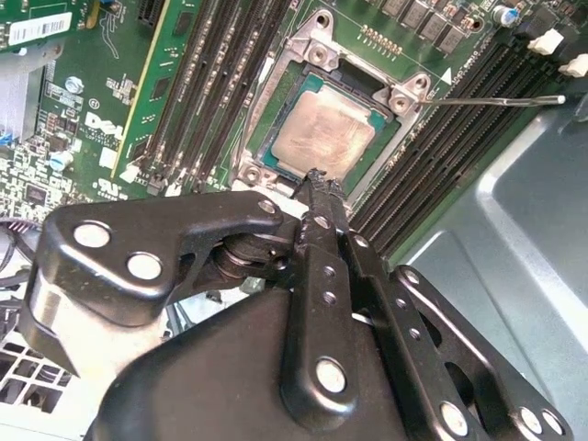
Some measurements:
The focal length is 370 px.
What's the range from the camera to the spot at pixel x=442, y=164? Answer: 199 mm
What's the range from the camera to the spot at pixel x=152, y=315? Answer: 67 mm
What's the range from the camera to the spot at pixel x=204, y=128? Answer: 189 mm
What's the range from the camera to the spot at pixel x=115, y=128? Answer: 192 mm
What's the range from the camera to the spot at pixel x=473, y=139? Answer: 192 mm
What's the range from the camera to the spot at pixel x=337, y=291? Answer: 84 mm
